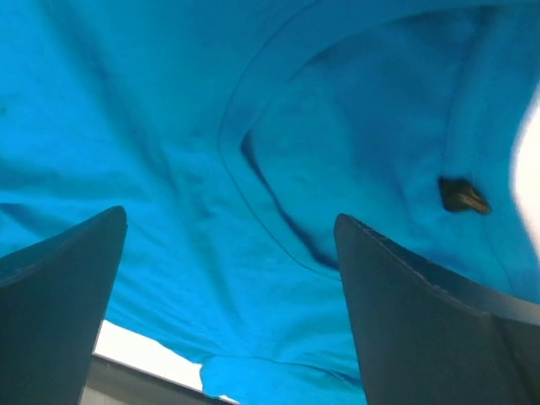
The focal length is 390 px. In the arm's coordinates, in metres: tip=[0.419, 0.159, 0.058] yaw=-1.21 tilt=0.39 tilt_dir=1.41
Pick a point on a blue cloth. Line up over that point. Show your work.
Blue cloth: at (242, 88)
Going straight down, the gripper lands at: (251, 159)
Offset right in the image ≈ -0.005 m
Offset up in the image ≈ 0.036 m
Image right, in the arm's axes = (cos(yaw), sin(yaw)) = (cos(-1.21), sin(-1.21)) = (0.353, -0.936)
Image up, in the arm's axes = (-sin(yaw), cos(yaw)) = (0.936, 0.353)
Move = offset right × image right + offset up × image up = -0.005 × (0.353, -0.936) + 0.036 × (0.936, 0.353) = (0.032, 0.017) m
Goal = tip + move = (0.419, 0.159) + (0.032, 0.017) = (0.451, 0.176) m
Length of the move = √(0.032² + 0.017²) = 0.036 m
Already lined up (within 0.02 m)? 0.036 ≥ 0.02, so no
